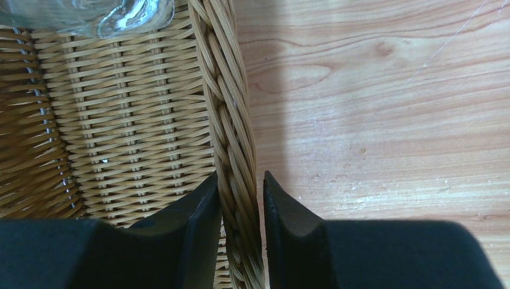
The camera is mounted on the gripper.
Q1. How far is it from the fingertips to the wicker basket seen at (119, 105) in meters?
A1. Looks like 0.088 m.

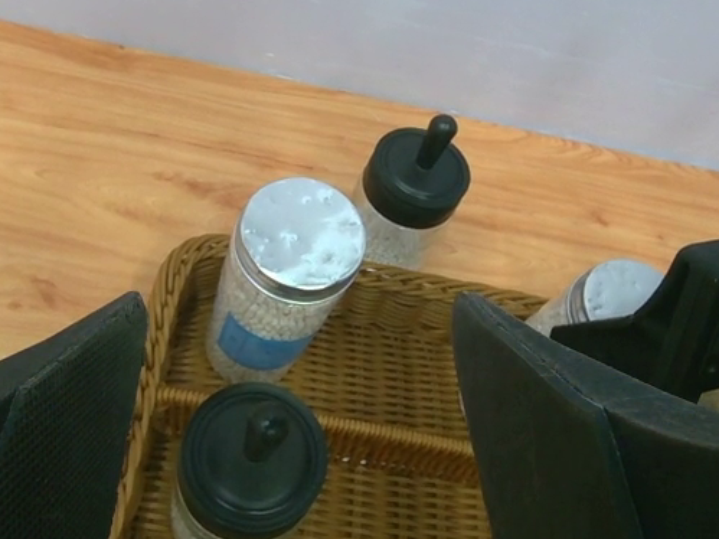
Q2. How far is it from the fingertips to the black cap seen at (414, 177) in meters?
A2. Looks like 0.234 m.

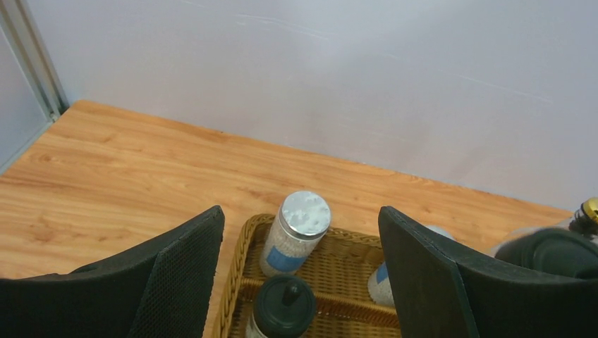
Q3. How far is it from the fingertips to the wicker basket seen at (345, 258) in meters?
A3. Looks like 0.356 m.

